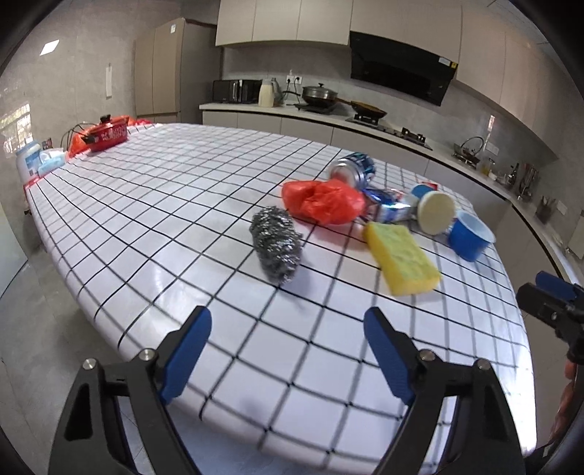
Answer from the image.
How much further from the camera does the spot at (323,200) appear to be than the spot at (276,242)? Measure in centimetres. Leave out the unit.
5.8

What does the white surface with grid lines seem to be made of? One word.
Tile

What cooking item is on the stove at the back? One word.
Pan

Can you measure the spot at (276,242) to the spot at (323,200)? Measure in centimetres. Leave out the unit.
9.4

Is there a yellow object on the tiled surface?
Yes, there is.

